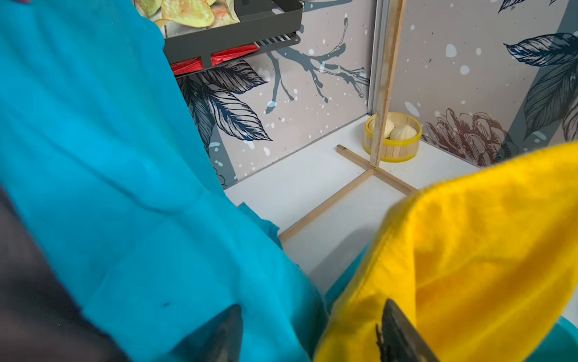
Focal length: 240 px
- the spot at pixel (370,163) distance to camera: 641 millimeters
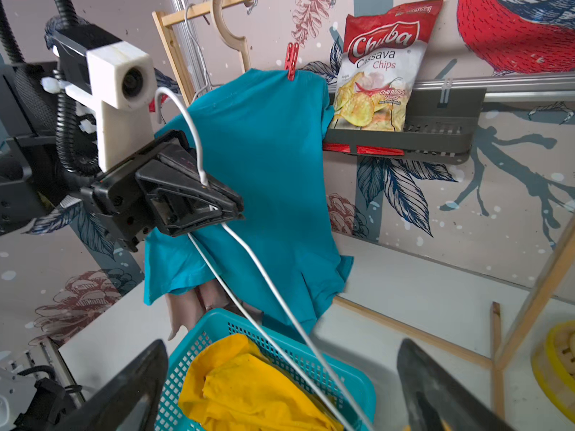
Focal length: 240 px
- the spot at pixel (191,40) distance to camera: 774 millimeters
